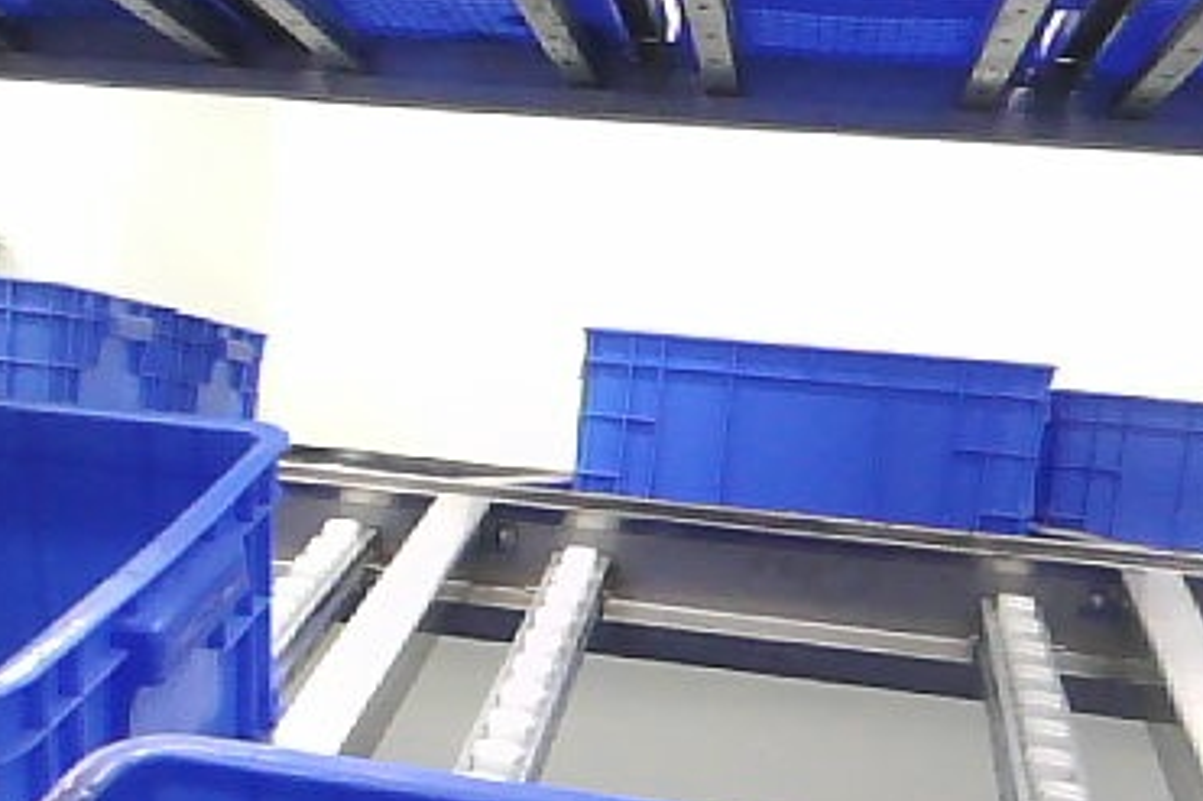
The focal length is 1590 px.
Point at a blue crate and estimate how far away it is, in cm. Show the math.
Location: (870, 436)
Edge pixels: (581, 409), (1040, 450)
Apparent span = sqrt((1040 - 581)^2 + (450 - 409)^2) = 461 px
True span: about 42.1 cm
Depth = focal length * true span / apparent span = 1590 * 42.1 / 461 = 145.2 cm
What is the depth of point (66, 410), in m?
0.837
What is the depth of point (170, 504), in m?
0.837
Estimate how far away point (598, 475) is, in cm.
153.2
